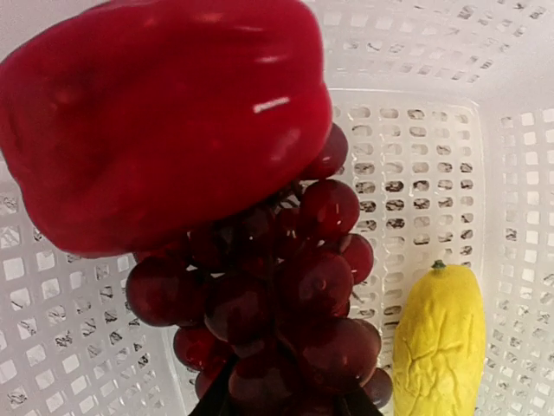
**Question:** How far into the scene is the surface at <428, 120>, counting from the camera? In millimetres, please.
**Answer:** Its depth is about 140 millimetres.

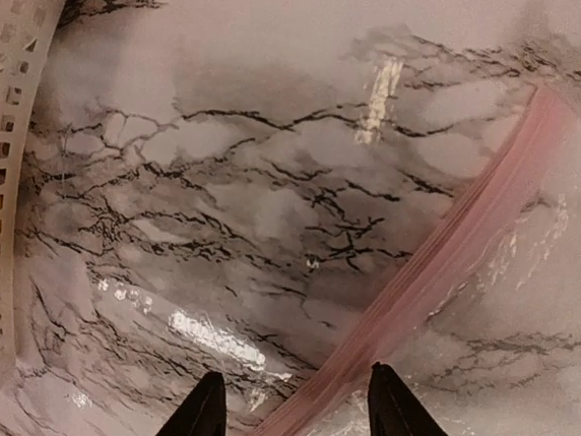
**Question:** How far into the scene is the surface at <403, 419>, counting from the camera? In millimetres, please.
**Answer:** Its depth is about 66 millimetres.

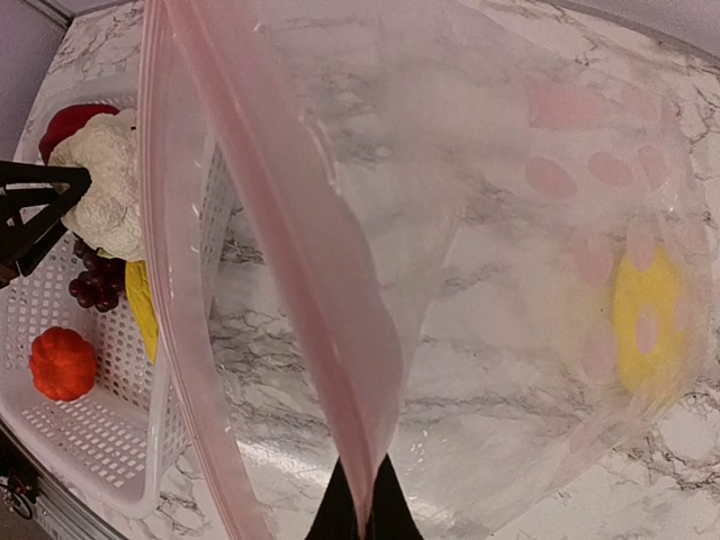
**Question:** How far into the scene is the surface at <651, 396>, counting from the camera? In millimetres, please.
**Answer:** Its depth is about 239 millimetres.

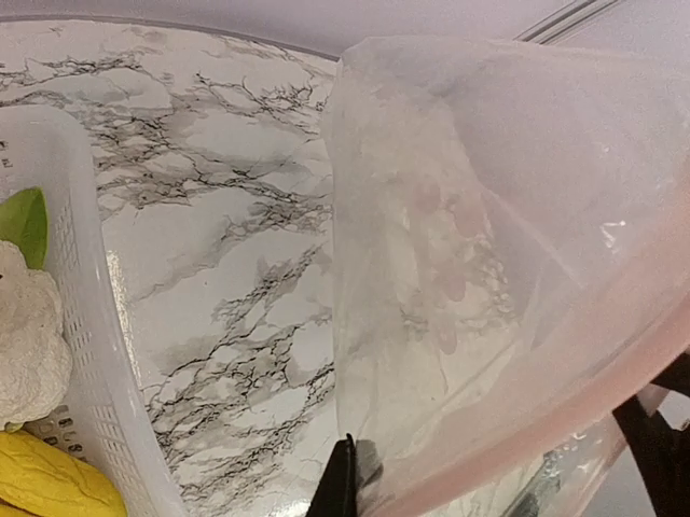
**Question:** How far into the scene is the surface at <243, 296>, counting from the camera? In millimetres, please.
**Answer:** Its depth is about 296 millimetres.

